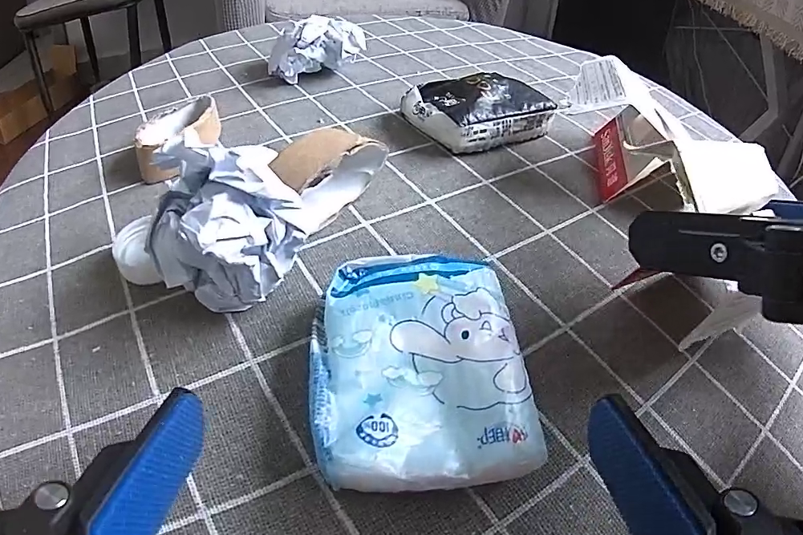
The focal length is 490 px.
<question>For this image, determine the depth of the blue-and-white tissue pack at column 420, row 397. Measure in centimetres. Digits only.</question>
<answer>12.5</answer>
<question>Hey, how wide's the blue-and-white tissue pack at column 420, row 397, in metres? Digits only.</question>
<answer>0.059</answer>
